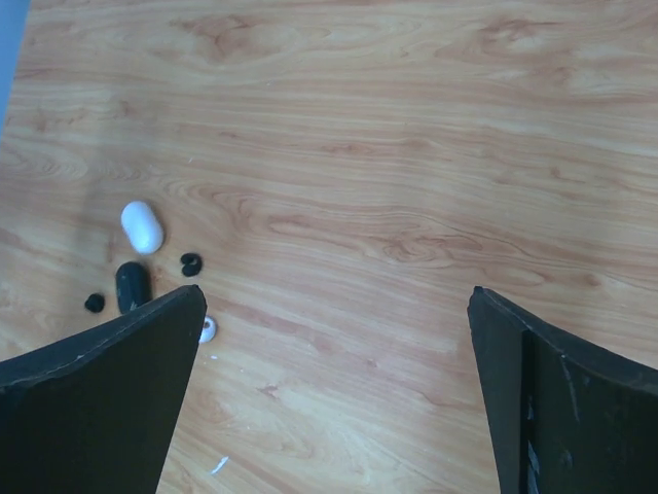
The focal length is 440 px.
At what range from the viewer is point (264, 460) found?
0.42 m

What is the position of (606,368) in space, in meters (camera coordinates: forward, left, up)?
(0.073, -0.048, -0.021)

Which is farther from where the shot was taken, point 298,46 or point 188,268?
point 188,268

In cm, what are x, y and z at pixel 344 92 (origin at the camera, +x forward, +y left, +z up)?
(41.7, -1.6, 14.7)

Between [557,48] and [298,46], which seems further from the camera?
[298,46]

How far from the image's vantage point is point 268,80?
463 millimetres

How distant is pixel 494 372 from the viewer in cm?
11.7

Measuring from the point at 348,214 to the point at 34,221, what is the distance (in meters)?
0.50

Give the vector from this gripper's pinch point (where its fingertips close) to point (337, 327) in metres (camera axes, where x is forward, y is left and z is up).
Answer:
(0.247, -0.008, -0.055)

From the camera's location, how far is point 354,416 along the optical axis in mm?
381

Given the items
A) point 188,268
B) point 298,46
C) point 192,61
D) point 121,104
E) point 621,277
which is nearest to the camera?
point 621,277

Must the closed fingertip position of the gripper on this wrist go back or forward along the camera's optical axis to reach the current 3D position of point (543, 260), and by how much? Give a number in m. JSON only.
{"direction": "forward", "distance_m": 0.171}

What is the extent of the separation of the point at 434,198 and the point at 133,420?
0.998 feet

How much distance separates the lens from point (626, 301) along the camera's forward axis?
0.961 feet

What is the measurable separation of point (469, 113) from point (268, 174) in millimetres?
202

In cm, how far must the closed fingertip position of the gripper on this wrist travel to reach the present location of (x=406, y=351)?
23.5

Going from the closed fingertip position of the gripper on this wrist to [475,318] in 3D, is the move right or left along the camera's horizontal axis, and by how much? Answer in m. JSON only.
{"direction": "right", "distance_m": 0.045}

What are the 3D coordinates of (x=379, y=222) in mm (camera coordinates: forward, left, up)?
(387, -45, 21)

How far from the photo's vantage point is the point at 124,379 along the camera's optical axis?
0.331ft

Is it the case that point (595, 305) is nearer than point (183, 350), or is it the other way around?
point (183, 350)

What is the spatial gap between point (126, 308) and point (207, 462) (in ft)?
0.61

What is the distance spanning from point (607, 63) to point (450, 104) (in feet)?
0.38

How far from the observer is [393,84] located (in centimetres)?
39.3

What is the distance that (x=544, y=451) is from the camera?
8.7 cm

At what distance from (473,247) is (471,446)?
0.15 metres

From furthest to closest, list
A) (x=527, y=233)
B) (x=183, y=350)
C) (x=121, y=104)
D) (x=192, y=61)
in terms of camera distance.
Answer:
(x=121, y=104)
(x=192, y=61)
(x=527, y=233)
(x=183, y=350)

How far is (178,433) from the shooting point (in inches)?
18.67
